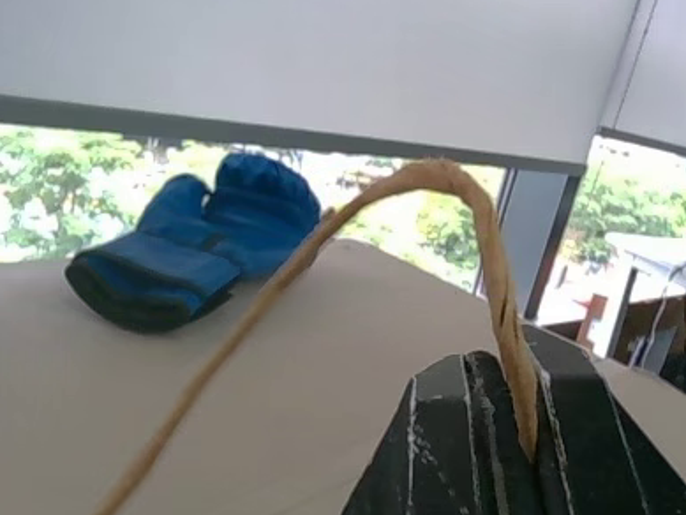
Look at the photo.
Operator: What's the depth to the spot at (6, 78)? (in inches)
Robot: 29.8 inches.
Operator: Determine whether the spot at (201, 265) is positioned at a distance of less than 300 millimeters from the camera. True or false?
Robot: False.
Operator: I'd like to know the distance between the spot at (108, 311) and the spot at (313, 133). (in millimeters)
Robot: 544 millimeters.
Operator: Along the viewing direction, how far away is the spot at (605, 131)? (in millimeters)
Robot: 1626 millimeters.
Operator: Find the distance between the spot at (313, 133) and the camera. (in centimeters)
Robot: 103.6 centimeters.
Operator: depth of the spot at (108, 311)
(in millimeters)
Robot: 558 millimeters.
